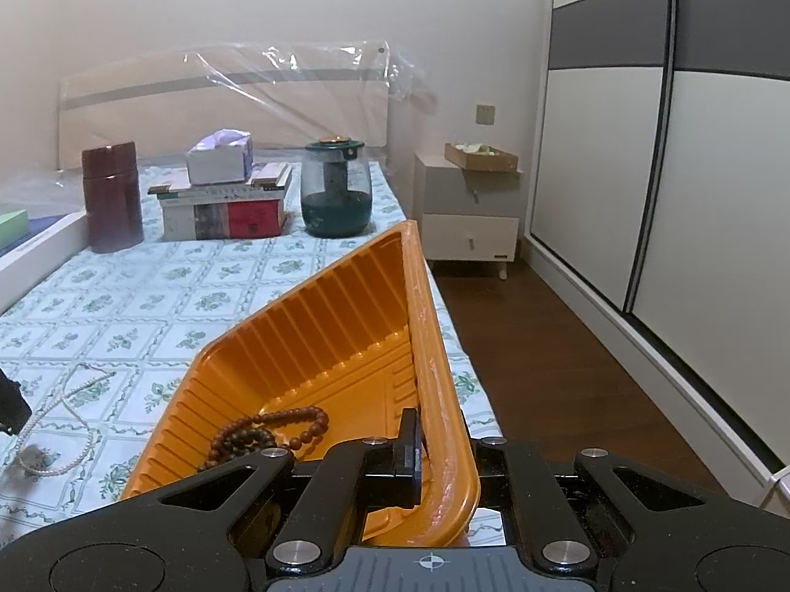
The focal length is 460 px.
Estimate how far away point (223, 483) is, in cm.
7.5
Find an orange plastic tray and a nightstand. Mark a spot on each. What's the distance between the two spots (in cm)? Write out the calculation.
Orange plastic tray: at (351, 344), depth ≈ 34.8 cm
Nightstand: at (467, 213), depth ≈ 185.0 cm
Gap across the image ≈ 46.9 cm
Depth gap = 185.0 − 34.8 = 150.2 cm
Total distance = √(gap across the image² + depth gap²) = √(46.9² + 150.2²) = 157.4 cm
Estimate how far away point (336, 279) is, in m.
0.34
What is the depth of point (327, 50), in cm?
171.4
